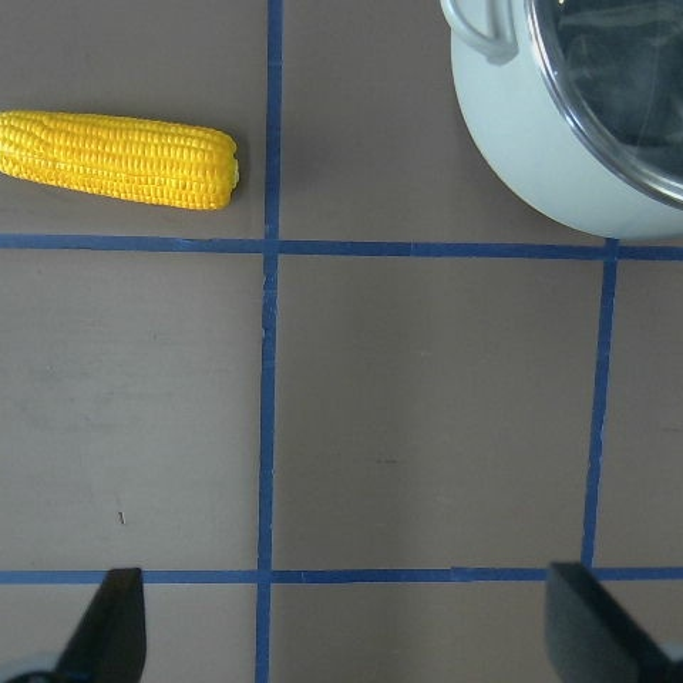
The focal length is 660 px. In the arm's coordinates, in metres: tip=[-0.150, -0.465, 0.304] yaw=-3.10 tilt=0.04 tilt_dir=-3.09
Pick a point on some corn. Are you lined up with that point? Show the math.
Corn: at (94, 160)
Going straight down, the gripper lands at: (290, 380)
Gap right in the picture: about -0.118 m
Gap up in the picture: about 0.144 m
Picture right, in the arm's axes = (cos(yaw), sin(yaw)) = (cos(-3.10), sin(-3.10)) = (-0.999, -0.042)
Picture up, in the arm's axes = (-sin(yaw), cos(yaw)) = (0.042, -0.999)
Move = gap right * picture right + gap up * picture up = -0.118 * (-0.999, -0.042) + 0.144 * (0.042, -0.999) = (0.124, -0.139) m
Target = tip + move = (-0.150, -0.465) + (0.124, -0.139) = (-0.026, -0.604) m
Distance to move = sqrt(0.124^2 + (-0.139)^2) = 0.186 m
Lined up (within 0.02 m)? 0.186 >= 0.02, so no
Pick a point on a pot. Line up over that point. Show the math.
Pot: at (541, 157)
Going straight down, the gripper lands at: (290, 380)
Gap right in the picture: about 0.136 m
Gap up in the picture: about 0.136 m
Picture right, in the arm's axes = (cos(yaw), sin(yaw)) = (cos(-3.10), sin(-3.10)) = (-0.999, -0.042)
Picture up, in the arm's axes = (-sin(yaw), cos(yaw)) = (0.042, -0.999)
Move = gap right * picture right + gap up * picture up = 0.136 * (-0.999, -0.042) + 0.136 * (0.042, -0.999) = (-0.130, -0.142) m
Target = tip + move = (-0.150, -0.465) + (-0.130, -0.142) = (-0.280, -0.607) m
Distance to move = sqrt((-0.130)^2 + (-0.142)^2) = 0.193 m
Lined up before moving (within 0.02 m)? 0.193 >= 0.02, so no
